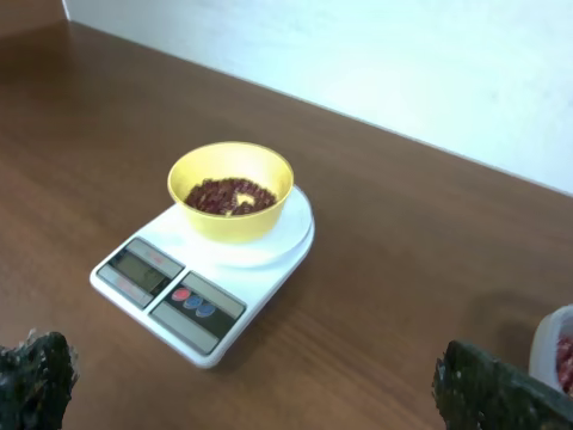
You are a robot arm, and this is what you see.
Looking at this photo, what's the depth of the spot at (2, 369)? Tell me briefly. The distance from the camera to the spot at (2, 369) is 6.8cm.
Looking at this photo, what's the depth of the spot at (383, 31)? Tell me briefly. The distance from the camera to the spot at (383, 31) is 56.4cm.
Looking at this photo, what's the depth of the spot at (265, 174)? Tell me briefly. The distance from the camera to the spot at (265, 174) is 41.3cm.
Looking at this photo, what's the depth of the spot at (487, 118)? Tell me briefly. The distance from the camera to the spot at (487, 118) is 55.5cm.
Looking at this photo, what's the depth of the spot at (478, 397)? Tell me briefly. The distance from the camera to the spot at (478, 397) is 8.3cm.
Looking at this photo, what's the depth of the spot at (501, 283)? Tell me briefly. The distance from the camera to the spot at (501, 283) is 41.9cm.
